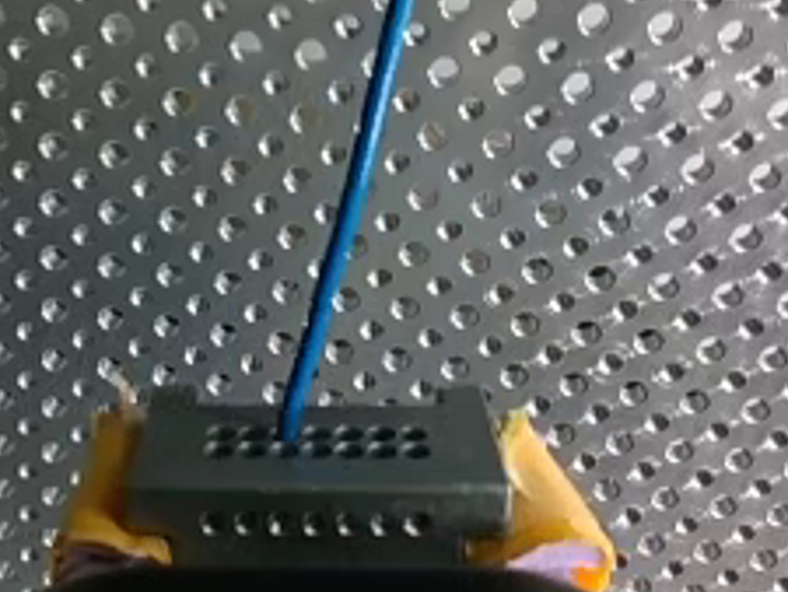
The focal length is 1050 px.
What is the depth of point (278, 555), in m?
0.12
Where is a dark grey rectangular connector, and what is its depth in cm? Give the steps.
Location: (372, 492)
Edge pixels: (131, 478), (506, 478)
Size in the image = 506 - 131 = 375 px
True size ≈ 4.1 cm
Distance = focal length × true size / size in the image = 1050 × 4.1 / 375 = 11.5 cm
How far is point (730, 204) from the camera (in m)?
0.33
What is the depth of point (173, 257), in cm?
35.2
